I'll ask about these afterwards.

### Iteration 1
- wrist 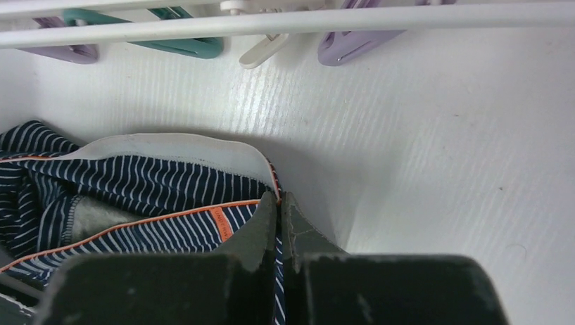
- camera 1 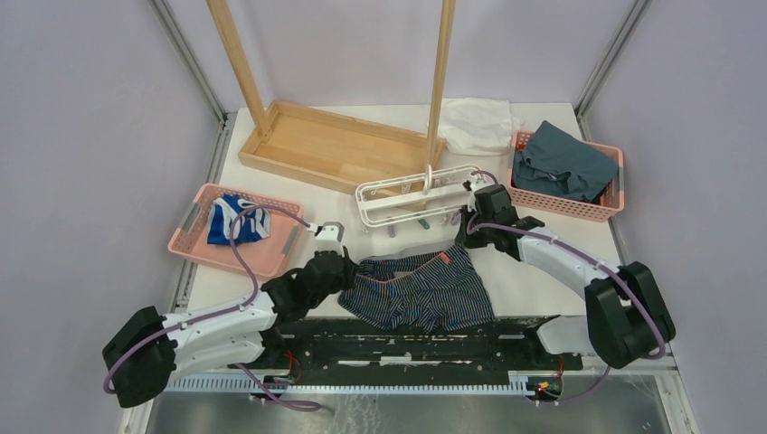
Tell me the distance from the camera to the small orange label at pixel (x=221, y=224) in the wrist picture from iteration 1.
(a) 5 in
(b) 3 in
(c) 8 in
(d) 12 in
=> c

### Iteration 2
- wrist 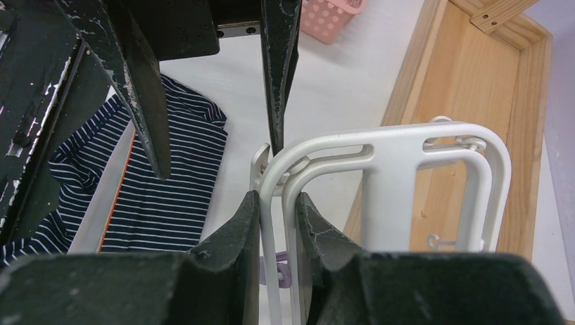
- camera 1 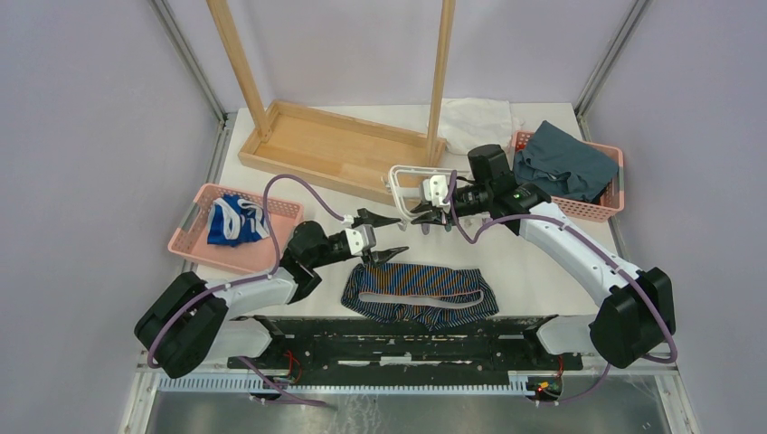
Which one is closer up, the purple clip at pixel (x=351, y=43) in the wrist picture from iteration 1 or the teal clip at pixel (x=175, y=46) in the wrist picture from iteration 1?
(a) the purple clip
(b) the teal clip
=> a
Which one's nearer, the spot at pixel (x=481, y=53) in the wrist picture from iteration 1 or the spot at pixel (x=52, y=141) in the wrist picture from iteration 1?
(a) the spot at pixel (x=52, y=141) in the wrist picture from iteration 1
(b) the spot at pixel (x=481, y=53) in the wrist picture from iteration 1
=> b
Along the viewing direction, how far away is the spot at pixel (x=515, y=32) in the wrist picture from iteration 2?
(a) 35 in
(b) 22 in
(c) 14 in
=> b
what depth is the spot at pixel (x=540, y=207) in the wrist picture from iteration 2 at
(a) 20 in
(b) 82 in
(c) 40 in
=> a
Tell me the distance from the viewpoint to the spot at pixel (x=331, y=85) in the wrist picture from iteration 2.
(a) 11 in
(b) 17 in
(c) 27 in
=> b
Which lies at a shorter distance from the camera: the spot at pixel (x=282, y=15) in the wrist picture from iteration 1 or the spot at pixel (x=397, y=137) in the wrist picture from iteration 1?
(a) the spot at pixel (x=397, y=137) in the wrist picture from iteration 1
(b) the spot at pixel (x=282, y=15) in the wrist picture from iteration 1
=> b
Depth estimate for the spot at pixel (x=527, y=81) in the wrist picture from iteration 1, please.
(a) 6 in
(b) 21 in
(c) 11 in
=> a
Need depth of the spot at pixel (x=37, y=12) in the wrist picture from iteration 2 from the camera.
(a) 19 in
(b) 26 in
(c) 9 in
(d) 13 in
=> d
